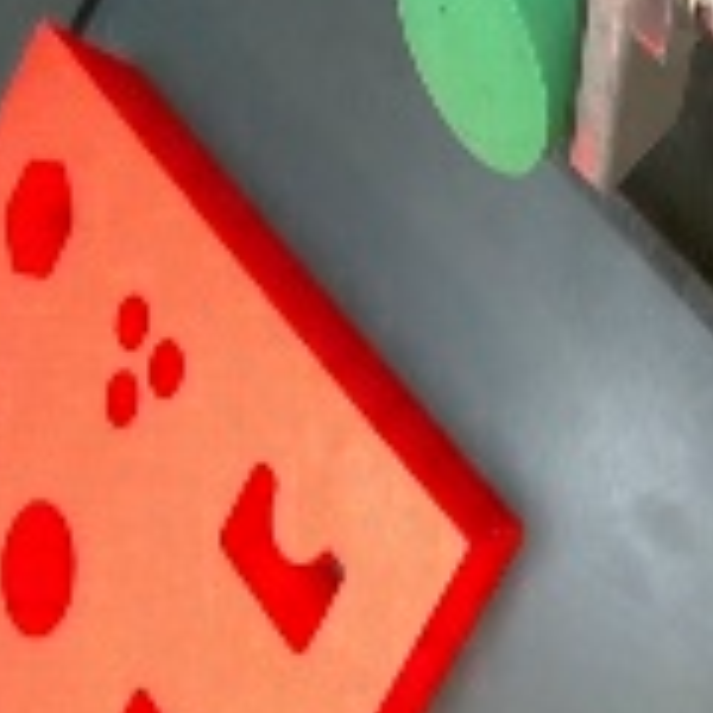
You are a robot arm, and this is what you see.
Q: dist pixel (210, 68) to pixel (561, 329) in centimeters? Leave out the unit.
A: 17.3
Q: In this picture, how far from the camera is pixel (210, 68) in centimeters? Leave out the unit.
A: 38.8
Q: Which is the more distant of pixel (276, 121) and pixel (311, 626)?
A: pixel (276, 121)
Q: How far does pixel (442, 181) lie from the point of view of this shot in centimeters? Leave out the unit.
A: 33.3
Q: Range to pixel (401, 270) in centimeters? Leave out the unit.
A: 34.0
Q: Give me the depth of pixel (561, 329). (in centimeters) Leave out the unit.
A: 30.9
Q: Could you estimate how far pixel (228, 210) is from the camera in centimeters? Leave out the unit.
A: 35.1
